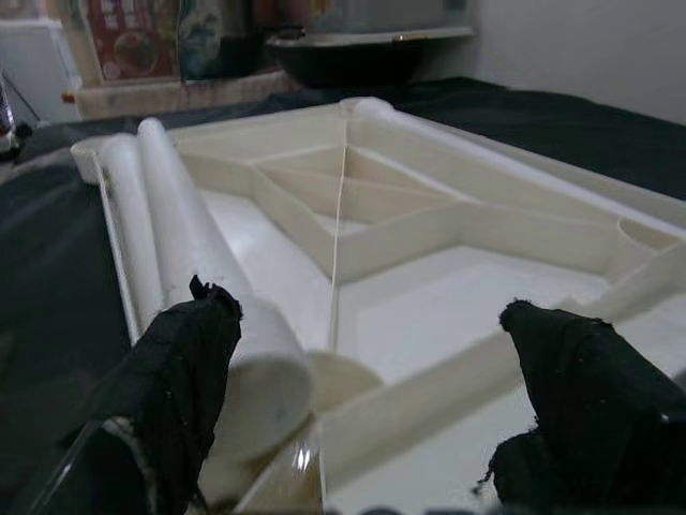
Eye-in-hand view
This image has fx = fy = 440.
Question: Measure how far the surface at 601,221 and the surface at 596,420 are from each other. Measure in centimeters.
Answer: Approximately 27.2 cm

Question: Measure how far the surface at 277,210 and the surface at 197,75 are from each other. Measure in centimeters.
Answer: Approximately 82.3 cm

Question: Measure how far the surface at 86,356 and the surface at 368,223 are from each other. Measure in centimeters.
Answer: Approximately 20.9 cm

Question: The surface at 596,420 or the surface at 197,75: which one is nearer the camera?
Answer: The surface at 596,420

Question: How far away from the viewer does the surface at 601,221 sit, in centimeters?
Answer: Approximately 30.0 cm

Question: Who's farther from the camera here, the surface at 561,350 or the surface at 86,356?
Answer: The surface at 86,356

Question: What's the depth of the surface at 277,210 in this frame, in centimeters?
Answer: Approximately 35.7 cm

